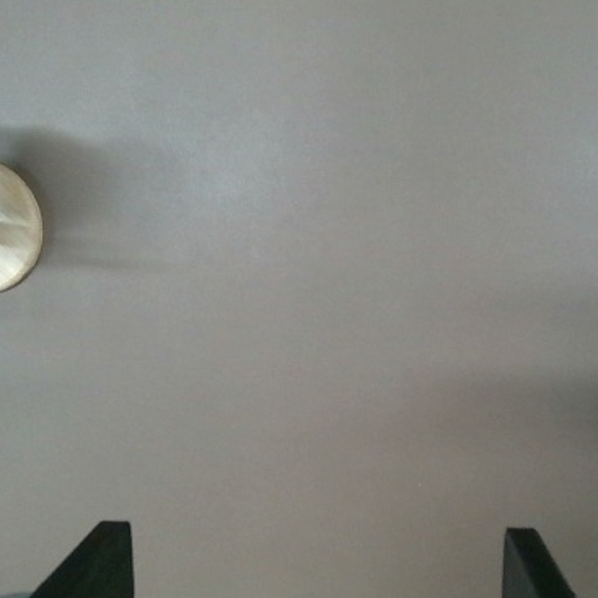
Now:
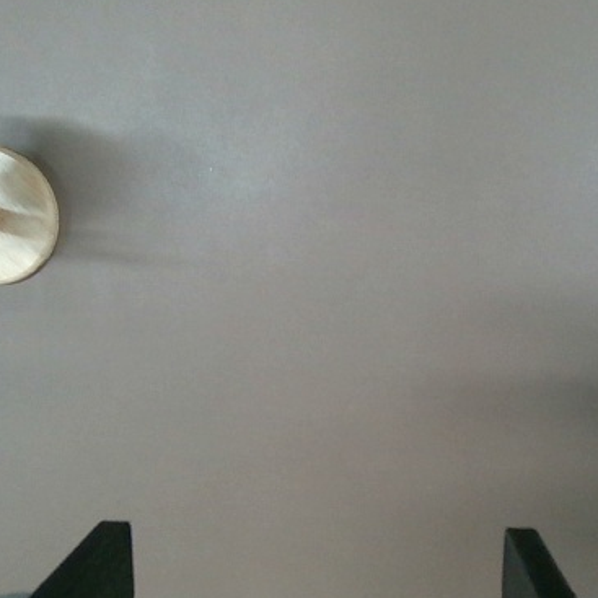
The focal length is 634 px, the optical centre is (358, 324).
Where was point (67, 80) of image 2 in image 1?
[47, 89]
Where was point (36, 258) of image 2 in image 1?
[21, 266]
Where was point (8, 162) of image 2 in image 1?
out of view
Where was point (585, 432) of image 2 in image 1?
[574, 425]
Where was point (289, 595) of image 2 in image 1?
[283, 596]
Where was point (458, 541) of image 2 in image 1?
[451, 538]
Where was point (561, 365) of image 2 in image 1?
[547, 359]
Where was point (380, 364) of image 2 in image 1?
[367, 362]
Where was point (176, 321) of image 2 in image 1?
[162, 326]
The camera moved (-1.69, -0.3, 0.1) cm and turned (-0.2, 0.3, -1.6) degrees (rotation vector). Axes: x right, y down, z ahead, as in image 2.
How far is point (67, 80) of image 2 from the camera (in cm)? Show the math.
In image 1: (47, 89)
Lens distortion: small
With the camera's turn undone = (47, 89) rotated by (0.2, -0.3, 1.6) degrees = (49, 77)
Parallax in x = 49 − 67 = -18 px
Pixels from centre = 49 − 358 = -309 px
Depth = (focal length × move right − pixels from centre × move ahead) / parallax = (634 × (-1.69) − (-309) × 0.1) / (-18) = (-1071.46 − (-30.9)) / (-18) = -1040.56 / (-18) = 57.8 cm
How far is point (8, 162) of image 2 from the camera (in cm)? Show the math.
In image 1: out of view, so can't triangulate
Depth ≈ 58.7 cm
